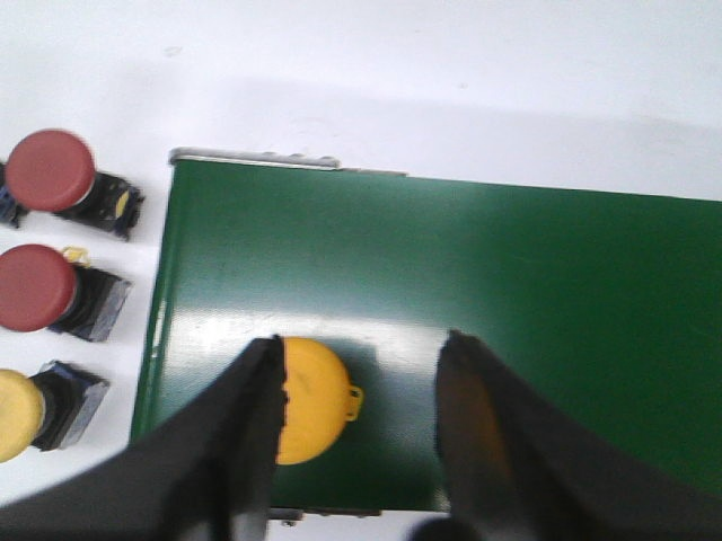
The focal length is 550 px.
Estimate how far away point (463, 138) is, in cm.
34.4
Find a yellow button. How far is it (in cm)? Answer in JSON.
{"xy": [20, 399], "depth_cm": 23.0}
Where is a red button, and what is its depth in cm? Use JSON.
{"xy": [38, 281], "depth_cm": 23.9}
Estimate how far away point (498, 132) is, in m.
0.346
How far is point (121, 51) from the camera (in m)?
0.343
